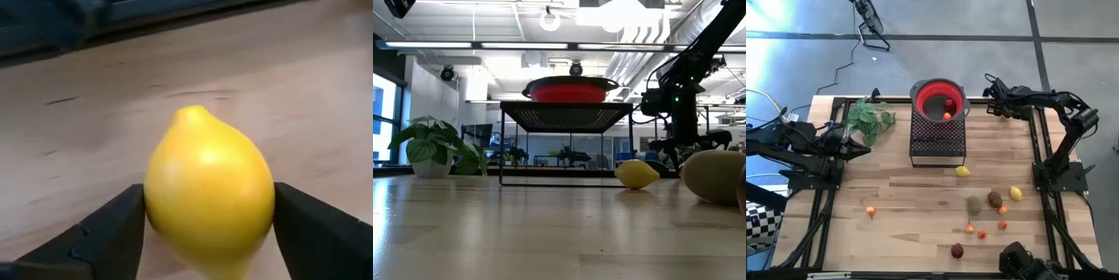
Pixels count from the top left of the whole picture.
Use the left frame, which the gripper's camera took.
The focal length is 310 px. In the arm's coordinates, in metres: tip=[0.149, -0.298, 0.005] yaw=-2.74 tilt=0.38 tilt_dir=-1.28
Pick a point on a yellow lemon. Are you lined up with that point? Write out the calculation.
Yellow lemon: at (209, 191)
Spot straight below the gripper: (213, 193)
Gap right in the picture ≈ -0.005 m
Gap up in the picture ≈ 0.004 m
Picture right, in the arm's axes = (cos(yaw), sin(yaw)) = (cos(-2.74), sin(-2.74)) = (-0.920, -0.391)
Picture up, in the arm's axes = (-sin(yaw), cos(yaw)) = (0.391, -0.920)
Move = gap right · picture right + gap up · picture up = -0.005 · (-0.920, -0.391) + 0.004 · (0.391, -0.920) = (0.006, -0.002) m
New position = tip + move = (0.149, -0.298) + (0.006, -0.002) = (0.155, -0.300) m
Distance to move = √(0.006² + (-0.002)²) = 0.006 m
Lined up (within 0.02 m)? 0.006 < 0.02, so yes
